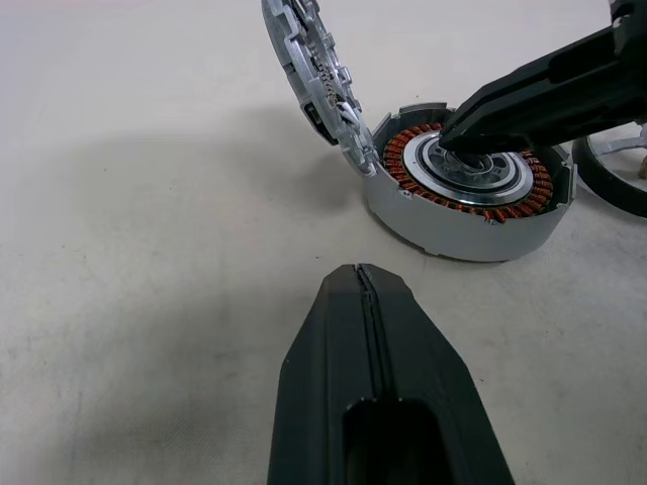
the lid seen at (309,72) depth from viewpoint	11.3 cm
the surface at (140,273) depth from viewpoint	15.2 cm
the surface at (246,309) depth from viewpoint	14.4 cm
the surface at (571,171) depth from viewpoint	16.8 cm
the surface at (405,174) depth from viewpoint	17.3 cm
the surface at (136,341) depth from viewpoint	13.3 cm
